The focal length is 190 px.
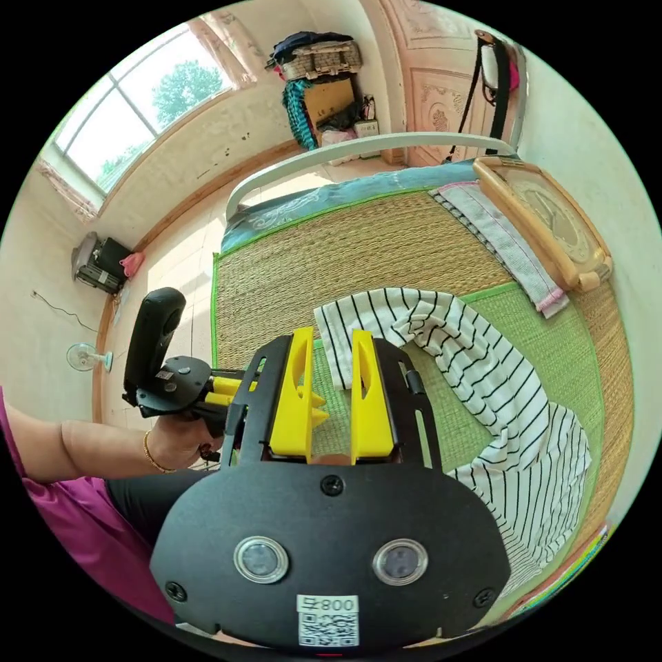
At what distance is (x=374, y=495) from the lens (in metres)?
0.041

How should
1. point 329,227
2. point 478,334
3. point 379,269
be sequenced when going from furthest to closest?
point 329,227
point 379,269
point 478,334

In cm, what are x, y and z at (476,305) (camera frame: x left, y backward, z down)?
(-19.6, -21.5, -4.0)

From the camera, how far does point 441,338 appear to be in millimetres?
212

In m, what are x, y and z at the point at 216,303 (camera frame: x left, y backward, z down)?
(0.203, -0.303, -0.055)

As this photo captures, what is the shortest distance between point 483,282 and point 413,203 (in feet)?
0.645

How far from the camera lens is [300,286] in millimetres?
277

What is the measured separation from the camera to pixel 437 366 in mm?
207

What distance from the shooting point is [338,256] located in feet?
0.923

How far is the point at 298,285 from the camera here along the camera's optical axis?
278 mm

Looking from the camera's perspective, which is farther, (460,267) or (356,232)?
(356,232)

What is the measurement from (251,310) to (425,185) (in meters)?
0.423

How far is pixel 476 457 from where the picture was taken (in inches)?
6.30

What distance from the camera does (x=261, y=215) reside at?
36.0cm

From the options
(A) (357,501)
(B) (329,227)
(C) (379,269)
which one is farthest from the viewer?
(B) (329,227)

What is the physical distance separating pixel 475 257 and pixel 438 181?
0.226 m

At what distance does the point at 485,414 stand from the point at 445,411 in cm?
5.2

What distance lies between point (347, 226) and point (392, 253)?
95 millimetres

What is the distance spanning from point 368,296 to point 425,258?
11.0cm

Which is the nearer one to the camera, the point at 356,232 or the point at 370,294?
the point at 370,294

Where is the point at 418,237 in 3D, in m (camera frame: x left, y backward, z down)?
(-0.139, -0.265, -0.154)

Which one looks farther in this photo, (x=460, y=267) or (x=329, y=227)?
(x=329, y=227)

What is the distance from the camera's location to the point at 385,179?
0.328 m
